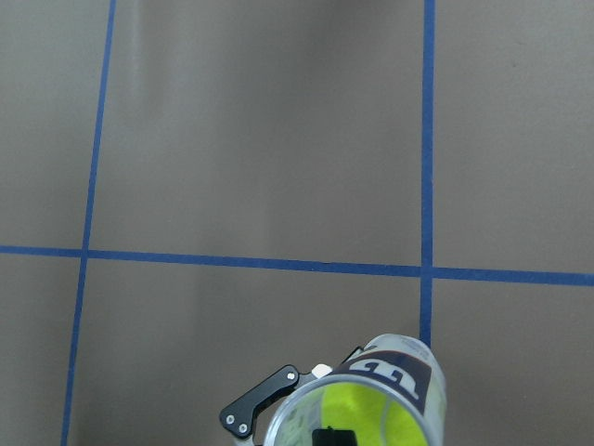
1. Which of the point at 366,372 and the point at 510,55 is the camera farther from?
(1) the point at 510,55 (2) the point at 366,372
(1)
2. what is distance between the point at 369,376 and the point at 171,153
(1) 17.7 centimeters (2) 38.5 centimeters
(2)
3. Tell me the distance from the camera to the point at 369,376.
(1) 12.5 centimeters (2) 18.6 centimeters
(2)
